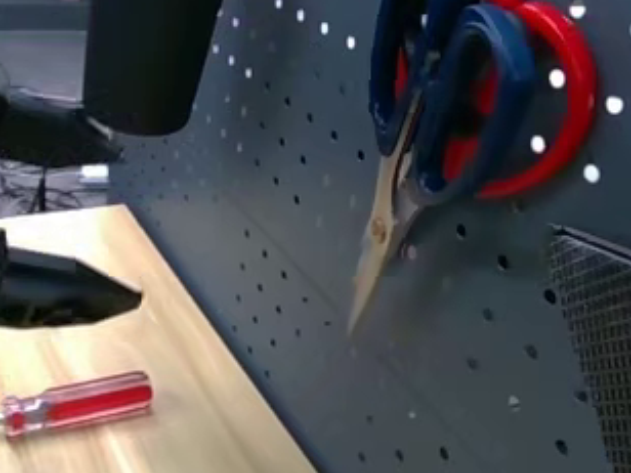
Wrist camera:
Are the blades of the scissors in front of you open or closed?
The blades are closed, or very nearly so.

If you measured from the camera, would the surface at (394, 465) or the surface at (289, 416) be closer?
the surface at (394, 465)

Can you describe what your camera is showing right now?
Scissors with blue handles hang on a dark pegboard next to a wooden surface, where a tool with a clear and red handle is lying, and black gripper fingers reach in from the left.

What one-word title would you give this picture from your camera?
Tools

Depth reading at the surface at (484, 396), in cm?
approximately 33.0 centimeters

